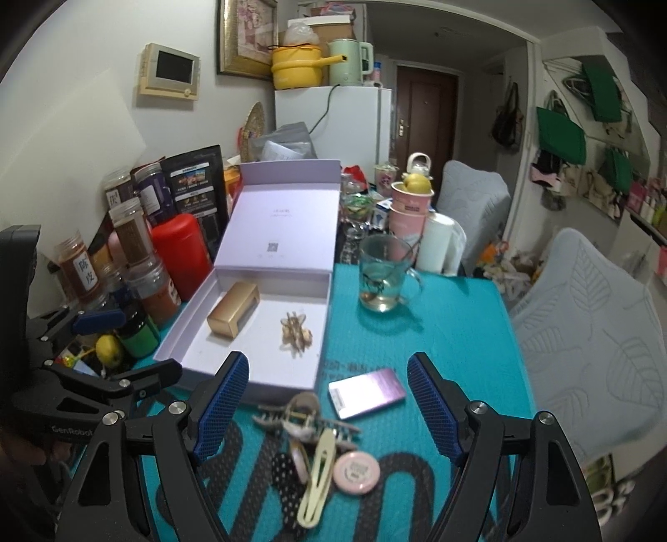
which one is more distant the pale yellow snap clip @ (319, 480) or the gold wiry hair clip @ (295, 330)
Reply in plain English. In this photo, of the pale yellow snap clip @ (319, 480) and the gold wiry hair clip @ (295, 330), the more distant one is the gold wiry hair clip.
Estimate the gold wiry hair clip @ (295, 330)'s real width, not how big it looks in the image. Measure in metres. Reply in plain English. Width-wise, the gold wiry hair clip @ (295, 330) comes in at 0.044 m.
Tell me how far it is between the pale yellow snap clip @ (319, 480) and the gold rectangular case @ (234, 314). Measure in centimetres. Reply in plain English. The pale yellow snap clip @ (319, 480) and the gold rectangular case @ (234, 314) are 26.3 cm apart.
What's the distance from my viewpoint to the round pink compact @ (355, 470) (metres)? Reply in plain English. The distance between the lens and the round pink compact @ (355, 470) is 0.211 m.
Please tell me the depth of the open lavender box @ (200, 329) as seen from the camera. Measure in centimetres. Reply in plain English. From where the picture was taken, the open lavender box @ (200, 329) is about 39.1 cm away.
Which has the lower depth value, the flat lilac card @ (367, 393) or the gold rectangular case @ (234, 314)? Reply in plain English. Of the flat lilac card @ (367, 393) and the gold rectangular case @ (234, 314), the lower depth value goes to the flat lilac card.
